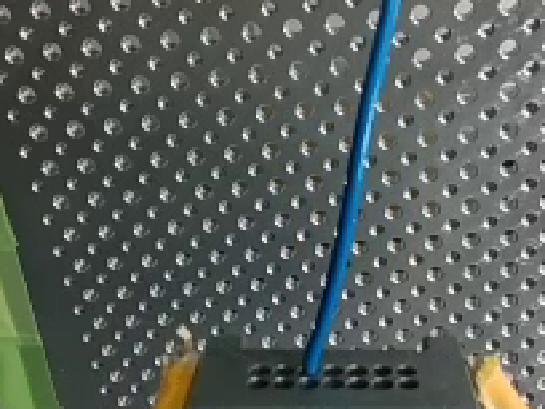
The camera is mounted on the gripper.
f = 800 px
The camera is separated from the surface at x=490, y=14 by 14.7in.
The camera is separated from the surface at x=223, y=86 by 16.0in.
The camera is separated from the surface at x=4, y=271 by 18.7in.
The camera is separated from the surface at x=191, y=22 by 15.6in.
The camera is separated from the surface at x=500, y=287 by 17.2in.
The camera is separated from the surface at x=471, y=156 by 16.0in.
